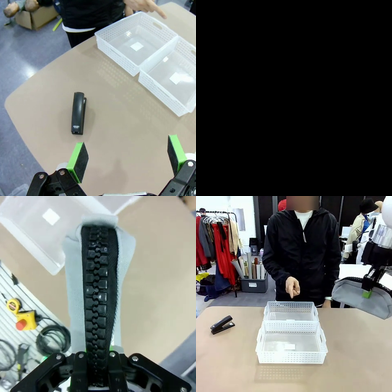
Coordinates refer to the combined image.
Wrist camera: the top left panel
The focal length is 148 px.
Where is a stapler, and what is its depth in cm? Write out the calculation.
Location: (78, 112)
Endpoints: (76, 134), (80, 92)
Span in the image = √((80 - 76)² + (134 - 92)²) = 42 px
Physical span ≈ 11.9 cm
Depth = focal length · physical span / span in the image = 148 · 11.9 / 42 = 41.9 cm
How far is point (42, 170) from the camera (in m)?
1.125
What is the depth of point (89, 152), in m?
0.400
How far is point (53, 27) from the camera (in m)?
1.908
